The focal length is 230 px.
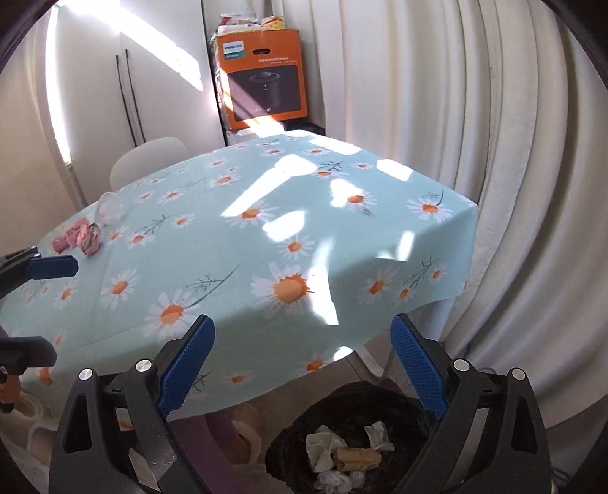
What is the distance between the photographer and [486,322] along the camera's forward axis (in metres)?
0.603

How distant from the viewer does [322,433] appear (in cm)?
34.6

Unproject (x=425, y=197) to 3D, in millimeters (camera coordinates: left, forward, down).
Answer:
(-173, 279, -77)

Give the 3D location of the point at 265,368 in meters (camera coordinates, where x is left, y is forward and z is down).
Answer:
(0.037, 0.234, 0.127)

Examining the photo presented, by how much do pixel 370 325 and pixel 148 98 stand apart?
144.9cm

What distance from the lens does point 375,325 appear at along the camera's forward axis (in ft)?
0.960

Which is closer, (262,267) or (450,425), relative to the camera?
(450,425)

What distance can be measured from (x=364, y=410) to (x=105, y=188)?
5.326 feet

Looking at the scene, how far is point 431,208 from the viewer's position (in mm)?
256

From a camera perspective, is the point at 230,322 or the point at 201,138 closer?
the point at 230,322

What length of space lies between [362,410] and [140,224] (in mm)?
532

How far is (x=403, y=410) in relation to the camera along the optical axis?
0.296 m

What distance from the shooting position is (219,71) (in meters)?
0.824

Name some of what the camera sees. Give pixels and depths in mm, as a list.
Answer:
- white chair (148, 160): 817 mm
- orange appliance box (262, 80): 910 mm

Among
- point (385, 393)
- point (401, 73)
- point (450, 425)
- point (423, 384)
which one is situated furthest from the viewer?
point (401, 73)

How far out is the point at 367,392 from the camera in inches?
13.01

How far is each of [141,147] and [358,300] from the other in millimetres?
1082

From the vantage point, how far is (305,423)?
323mm
